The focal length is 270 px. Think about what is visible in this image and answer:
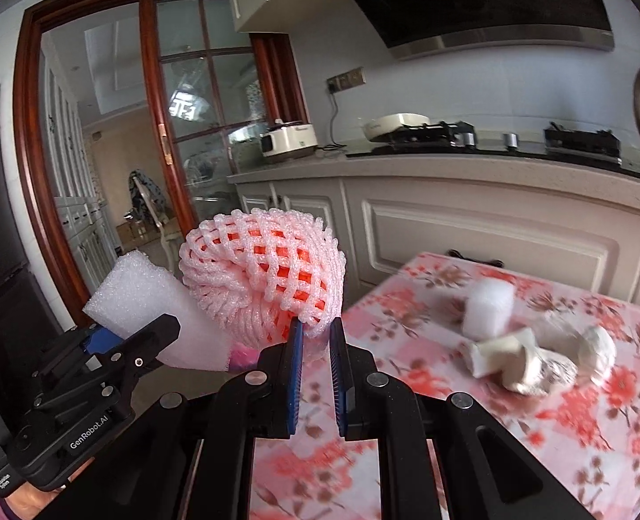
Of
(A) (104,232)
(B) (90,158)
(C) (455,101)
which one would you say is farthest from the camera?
(B) (90,158)

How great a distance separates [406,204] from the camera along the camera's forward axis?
60.1cm

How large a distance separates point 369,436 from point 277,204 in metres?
1.031

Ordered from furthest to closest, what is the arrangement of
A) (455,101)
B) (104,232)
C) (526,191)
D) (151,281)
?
(104,232) → (455,101) → (526,191) → (151,281)

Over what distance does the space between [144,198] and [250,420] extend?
2713 mm

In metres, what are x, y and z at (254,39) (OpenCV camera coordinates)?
(-0.397, -1.357, 1.238)

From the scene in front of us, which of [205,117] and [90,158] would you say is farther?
[90,158]

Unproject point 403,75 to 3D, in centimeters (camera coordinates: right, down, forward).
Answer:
(36.3, -79.6, 94.2)

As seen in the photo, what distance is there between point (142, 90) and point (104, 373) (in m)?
5.182

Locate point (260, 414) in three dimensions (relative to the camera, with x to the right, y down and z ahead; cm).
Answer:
(-1.7, 4.4, 6.8)

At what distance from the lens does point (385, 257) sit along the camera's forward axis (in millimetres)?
725

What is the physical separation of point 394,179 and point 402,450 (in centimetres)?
60.1

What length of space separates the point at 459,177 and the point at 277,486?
534 mm

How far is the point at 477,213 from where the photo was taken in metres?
0.471

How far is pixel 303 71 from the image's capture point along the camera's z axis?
1.352 meters

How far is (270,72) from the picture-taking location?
1.367m

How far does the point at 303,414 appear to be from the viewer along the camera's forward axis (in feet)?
0.902

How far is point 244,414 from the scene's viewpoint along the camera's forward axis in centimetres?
6.2

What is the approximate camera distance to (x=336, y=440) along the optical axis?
236mm

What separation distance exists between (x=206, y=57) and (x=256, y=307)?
1.671 metres

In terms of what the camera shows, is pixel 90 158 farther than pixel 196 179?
Yes

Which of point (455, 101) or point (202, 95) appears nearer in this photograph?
point (455, 101)

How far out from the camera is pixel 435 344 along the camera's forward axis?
327mm
